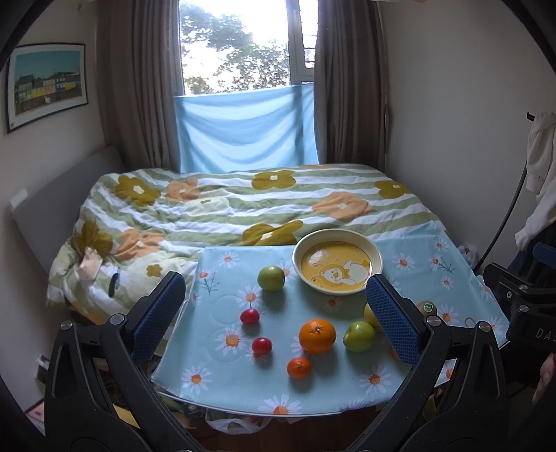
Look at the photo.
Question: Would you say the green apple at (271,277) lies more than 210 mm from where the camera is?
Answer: Yes.

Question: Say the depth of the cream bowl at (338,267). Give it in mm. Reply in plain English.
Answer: Measured from the camera, the cream bowl at (338,267) is 453 mm away.

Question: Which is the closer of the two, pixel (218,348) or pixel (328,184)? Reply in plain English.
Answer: Between pixel (328,184) and pixel (218,348), the nearer to the camera turns out to be pixel (218,348).

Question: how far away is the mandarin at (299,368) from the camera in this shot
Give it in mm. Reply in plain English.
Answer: Seen from the camera, the mandarin at (299,368) lies at a depth of 252 mm.

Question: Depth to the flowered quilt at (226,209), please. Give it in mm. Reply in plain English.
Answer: The flowered quilt at (226,209) has a depth from the camera of 1066 mm.

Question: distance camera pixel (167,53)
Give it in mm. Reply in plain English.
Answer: Pixel (167,53) is at a depth of 1077 mm.

